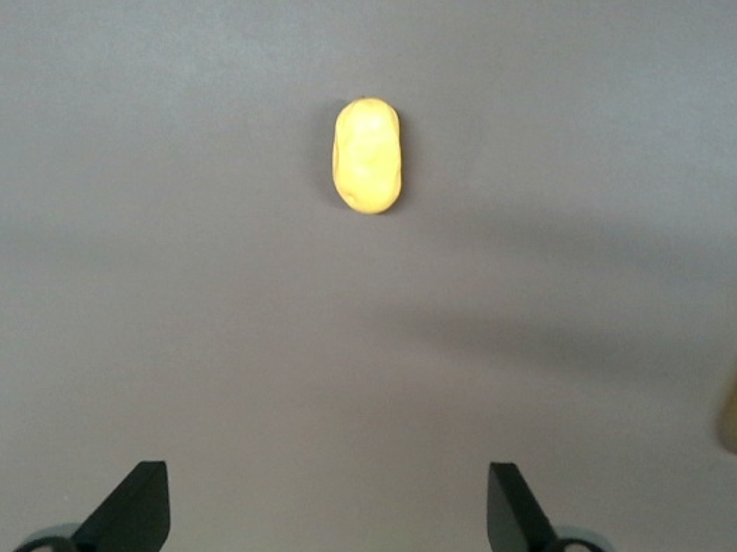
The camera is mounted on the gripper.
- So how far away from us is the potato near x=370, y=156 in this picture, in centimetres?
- Roughly 41.1 centimetres from the viewpoint.
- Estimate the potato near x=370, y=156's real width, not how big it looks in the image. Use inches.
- My estimate is 2.1 inches.
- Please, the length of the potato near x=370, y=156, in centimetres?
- Maybe 9.0 centimetres.
